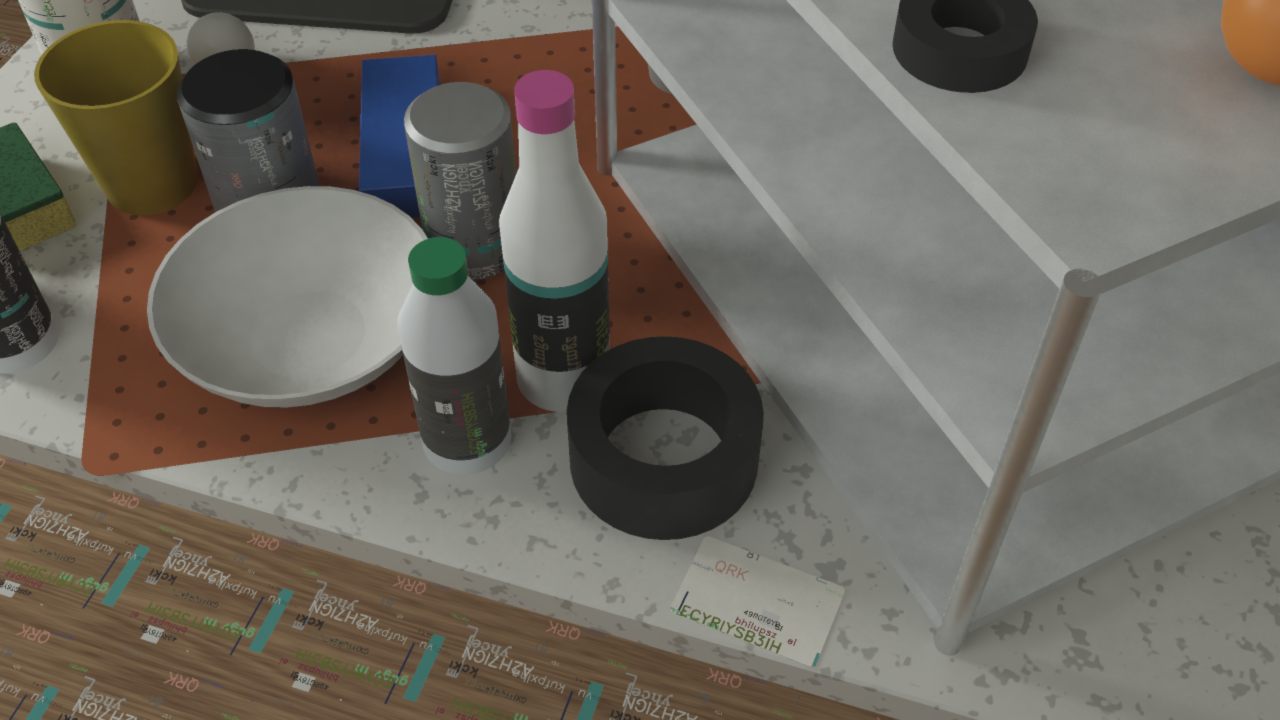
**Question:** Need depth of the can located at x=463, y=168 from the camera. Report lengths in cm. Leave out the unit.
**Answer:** 83.2

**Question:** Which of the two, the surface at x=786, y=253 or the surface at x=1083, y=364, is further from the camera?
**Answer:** surface at x=786, y=253

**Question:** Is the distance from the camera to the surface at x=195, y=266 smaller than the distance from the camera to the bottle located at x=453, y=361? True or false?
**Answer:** False.

